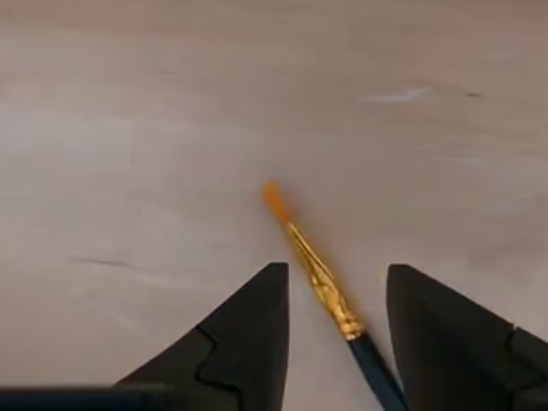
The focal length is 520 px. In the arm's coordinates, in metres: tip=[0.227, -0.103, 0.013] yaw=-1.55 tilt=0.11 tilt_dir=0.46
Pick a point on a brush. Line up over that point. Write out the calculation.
Brush: at (329, 291)
Spot straight below the gripper: (337, 250)
Offset right in the picture: about -0.002 m
Offset up in the picture: about -0.011 m
Picture right, in the arm's axes = (cos(yaw), sin(yaw)) = (cos(-1.55), sin(-1.55)) = (0.021, -1.000)
Picture up, in the arm's axes = (-sin(yaw), cos(yaw)) = (1.000, 0.021)
Move = offset right * picture right + offset up * picture up = -0.002 * (0.021, -1.000) + (-0.011) * (1.000, 0.021) = (-0.011, 0.002) m
Goal = tip + move = (0.227, -0.103) + (-0.011, 0.002) = (0.216, -0.101) m
Distance to move = sqrt((-0.011)^2 + 0.002^2) = 0.011 m
Lined up already (within 0.02 m)? 0.011 < 0.02, so yes
